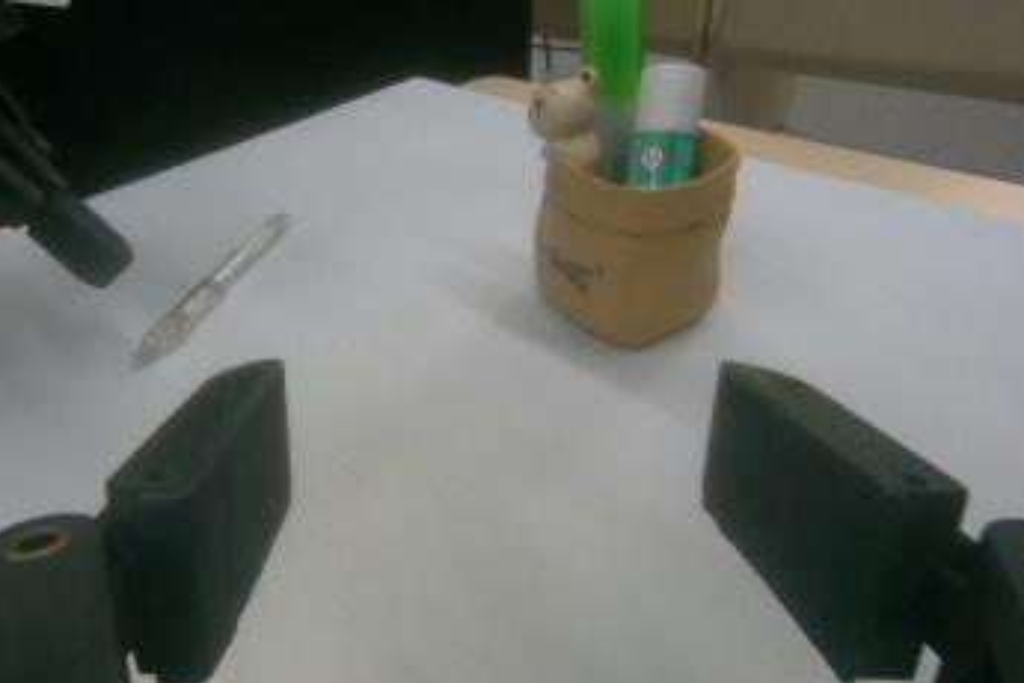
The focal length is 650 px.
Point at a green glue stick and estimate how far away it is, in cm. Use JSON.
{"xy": [612, 51], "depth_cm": 26.3}
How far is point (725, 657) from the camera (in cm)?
18.2
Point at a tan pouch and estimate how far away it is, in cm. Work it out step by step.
Position in the image: (624, 239)
Opposite edges: (537, 215), (716, 246)
Size in the image = √((716 − 537)² + (246 − 215)²) = 182 px
Real size ≈ 7.5 cm
Distance from the camera = focal length × real size ÷ size in the image = 650 × 7.5 ÷ 182 = 26.8 cm
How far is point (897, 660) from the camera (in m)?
0.07
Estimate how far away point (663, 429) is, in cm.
24.8
